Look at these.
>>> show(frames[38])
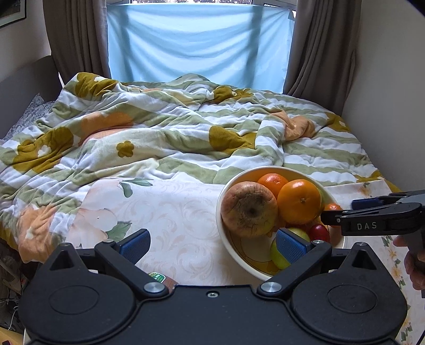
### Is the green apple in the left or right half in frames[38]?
right

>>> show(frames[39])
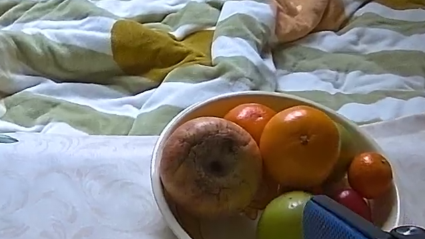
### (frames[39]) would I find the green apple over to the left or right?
right

